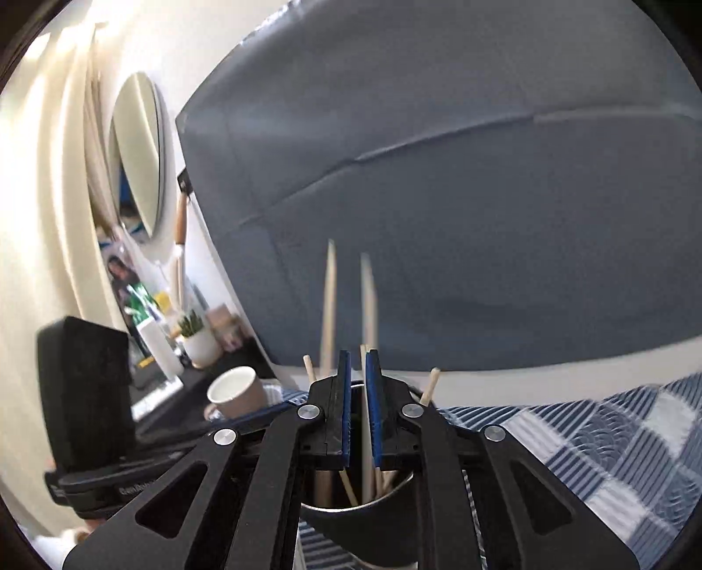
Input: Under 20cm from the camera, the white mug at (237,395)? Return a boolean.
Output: False
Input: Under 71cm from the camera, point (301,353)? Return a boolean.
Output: True
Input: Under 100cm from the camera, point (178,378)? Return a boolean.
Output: True
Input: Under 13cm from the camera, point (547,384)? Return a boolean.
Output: False
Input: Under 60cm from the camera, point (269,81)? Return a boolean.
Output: True
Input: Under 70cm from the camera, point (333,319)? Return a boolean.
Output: True
